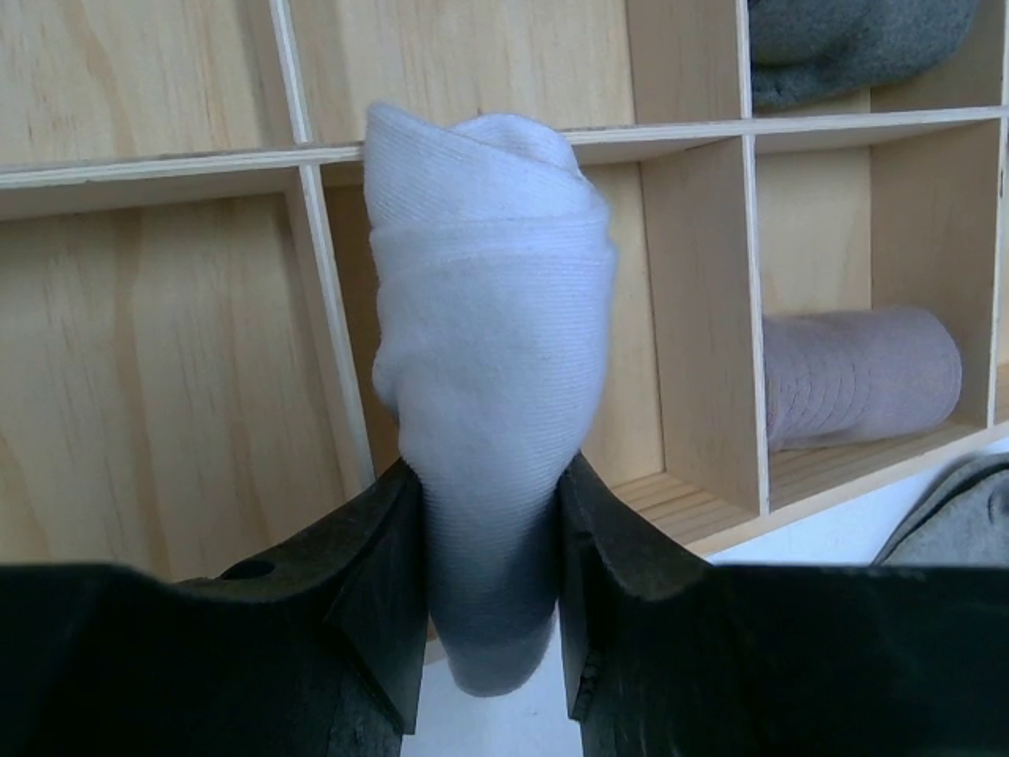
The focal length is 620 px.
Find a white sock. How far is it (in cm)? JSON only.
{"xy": [495, 256], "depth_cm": 10.3}
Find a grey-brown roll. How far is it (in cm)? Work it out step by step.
Location: (867, 374)
Endpoints: (857, 313), (867, 441)
Size in the image = √((867 − 857)² + (441 − 313)²) = 128 px
Actual size ≈ 4.2 cm
Depth = focal length × actual size ÷ size in the image = 620 × 4.2 ÷ 128 = 20.3 cm
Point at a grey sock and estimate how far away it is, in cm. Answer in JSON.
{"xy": [957, 527], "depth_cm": 28.8}
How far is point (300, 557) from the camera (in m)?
0.077
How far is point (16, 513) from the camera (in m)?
0.144
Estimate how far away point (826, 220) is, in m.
0.236
